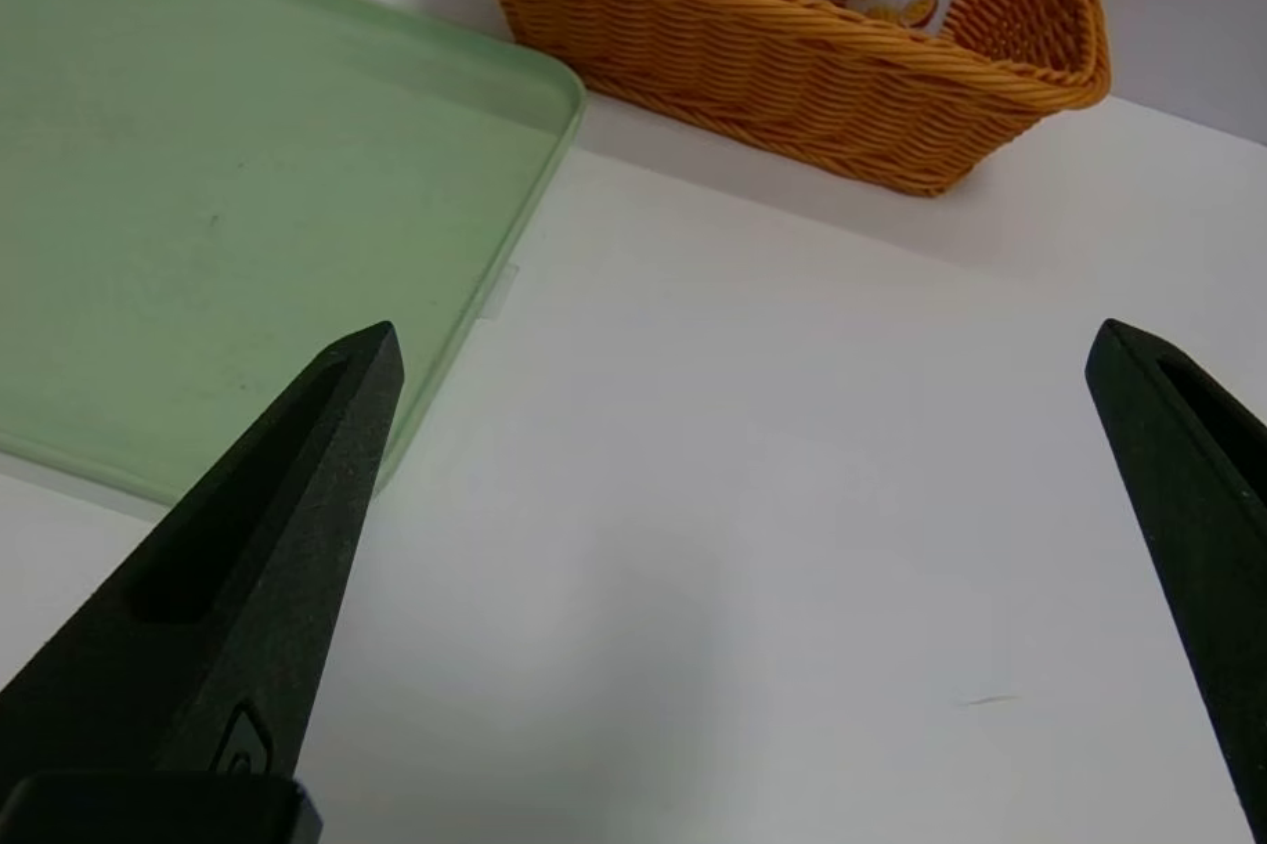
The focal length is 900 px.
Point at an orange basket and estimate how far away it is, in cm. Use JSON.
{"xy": [887, 104], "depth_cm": 38.5}
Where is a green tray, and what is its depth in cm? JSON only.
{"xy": [150, 163], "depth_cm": 34.4}
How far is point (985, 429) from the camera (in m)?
0.353
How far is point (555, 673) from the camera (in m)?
0.255
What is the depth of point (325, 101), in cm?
38.9
